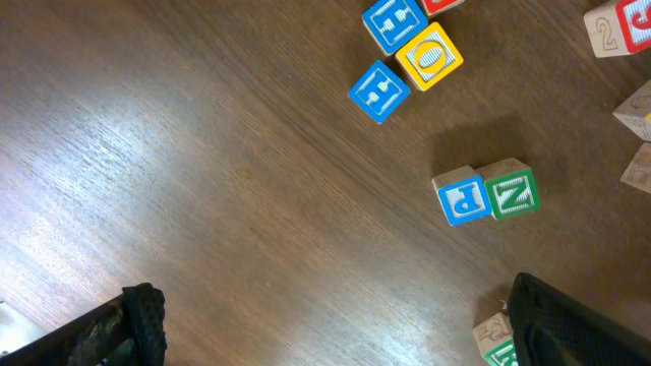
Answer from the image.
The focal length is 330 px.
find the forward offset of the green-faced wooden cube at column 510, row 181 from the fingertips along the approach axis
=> Only counting the approach direction, the green-faced wooden cube at column 510, row 181 is forward of the fingertip plane by 126 millimeters.
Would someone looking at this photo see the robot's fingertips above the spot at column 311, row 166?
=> No.
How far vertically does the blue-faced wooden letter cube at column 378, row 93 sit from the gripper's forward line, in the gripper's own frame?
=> Aligning the fingers with the blue-faced wooden letter cube at column 378, row 93, as seen in the wrist camera, takes a vertical move of 30 millimeters up.
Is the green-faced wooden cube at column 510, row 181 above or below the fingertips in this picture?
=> The green-faced wooden cube at column 510, row 181 appears above the fingertips in the picture.
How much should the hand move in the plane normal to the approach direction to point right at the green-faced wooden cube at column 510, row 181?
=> Aligning the claw with the green-faced wooden cube at column 510, row 181 in the tool frame takes 123 millimeters right and 23 millimeters down.
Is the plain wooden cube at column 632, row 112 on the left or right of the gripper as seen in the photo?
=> Horizontally, the plain wooden cube at column 632, row 112 is offset from the gripper to the right.
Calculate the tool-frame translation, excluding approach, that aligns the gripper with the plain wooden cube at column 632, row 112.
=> In the gripper's frame, pointing the fingers straight at the plain wooden cube at column 632, row 112 calls for a shift of 195 millimeters right and 21 millimeters up.
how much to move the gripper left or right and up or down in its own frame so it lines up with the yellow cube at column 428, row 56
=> The alignment correction needed for the yellow cube at column 428, row 56 in the gripper's frame is 64 millimeters right and 53 millimeters up.
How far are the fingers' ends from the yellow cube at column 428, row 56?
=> The yellow cube at column 428, row 56 is located 170 millimeters from the end effector's fingertips.
